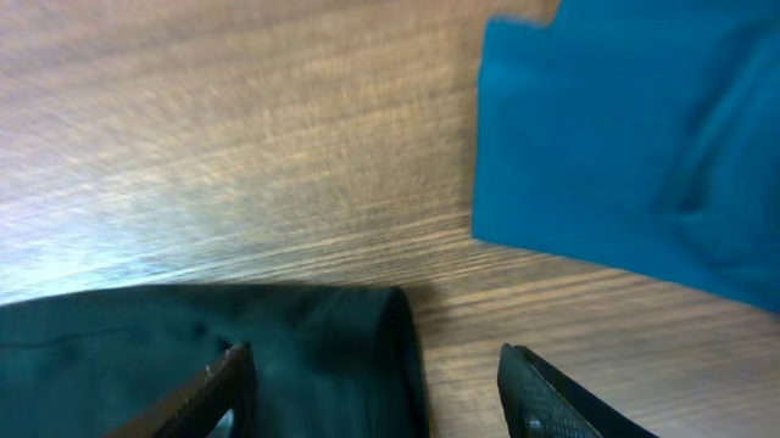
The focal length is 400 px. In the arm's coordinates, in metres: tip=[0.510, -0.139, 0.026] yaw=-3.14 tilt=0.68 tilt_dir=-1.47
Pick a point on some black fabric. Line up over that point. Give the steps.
Black fabric: pixel (104, 347)
Where the gripper would land: (394, 350)
Gap right in the image ≈ -0.104 m
Gap up in the image ≈ -0.001 m
Image right, in the arm's axes = (cos(yaw), sin(yaw)) = (cos(-3.14), sin(-3.14)) = (-1.000, -0.002)
Image up, in the arm's axes = (-sin(yaw), cos(yaw)) = (0.002, -1.000)
Move = gap right × image right + gap up × image up = -0.104 × (-1.000, -0.002) + (-0.001) × (0.002, -1.000) = (0.104, 0.001) m
Goal = tip + move = (0.510, -0.139) + (0.104, 0.001) = (0.614, -0.138) m
Length of the move = √(0.104² + 0.001²) = 0.104 m
Lined up before moving (within 0.02 m)? 0.104 ≥ 0.02, so no
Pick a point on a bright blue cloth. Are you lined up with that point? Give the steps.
Bright blue cloth: pixel (627, 183)
Where the gripper would land: (394, 350)
Gap right in the image ≈ 0.075 m
Gap up in the image ≈ 0.053 m
Image right, in the arm's axes = (cos(yaw), sin(yaw)) = (cos(-3.14), sin(-3.14)) = (-1.000, -0.002)
Image up, in the arm's axes = (-sin(yaw), cos(yaw)) = (0.002, -1.000)
Move = gap right × image right + gap up × image up = 0.075 × (-1.000, -0.002) + 0.053 × (0.002, -1.000) = (-0.075, -0.053) m
Goal = tip + move = (0.510, -0.139) + (-0.075, -0.053) = (0.435, -0.192) m
Length of the move = √((-0.075)² + (-0.053)²) = 0.092 m
Lined up (within 0.02 m)? 0.092 ≥ 0.02, so no
